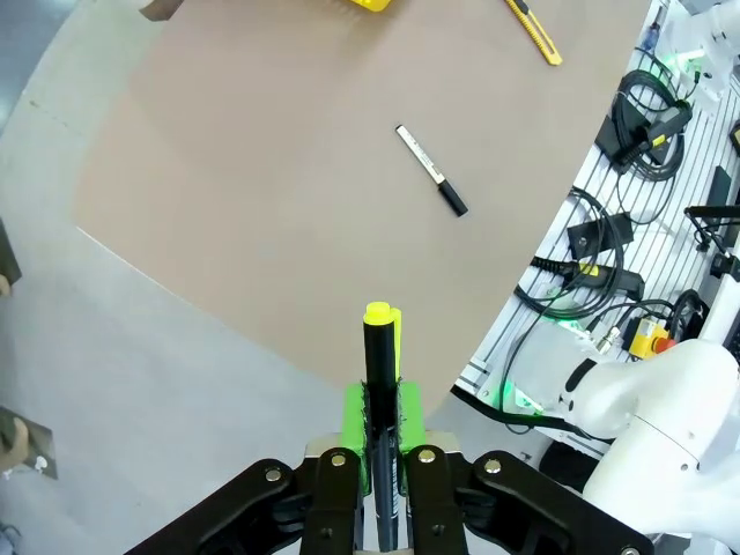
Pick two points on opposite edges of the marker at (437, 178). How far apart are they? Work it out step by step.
Physical size ≈ 13.6 cm
Edge pixels: (399, 126), (464, 214)
Apparent size = √((464 - 399)² + (214 - 126)²) = 109 px
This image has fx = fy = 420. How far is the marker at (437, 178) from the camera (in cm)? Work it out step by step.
Distance = focal length × physical size / apparent size = 420 × 13.6 / 109 = 52.4 cm
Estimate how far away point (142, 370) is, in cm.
139.7
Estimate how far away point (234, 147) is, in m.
0.482
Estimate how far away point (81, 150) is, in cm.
126.8
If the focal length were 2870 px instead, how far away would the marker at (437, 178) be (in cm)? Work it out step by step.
Distance = focal length × physical size / apparent size = 2870 × 13.6 / 109 = 358.1 cm
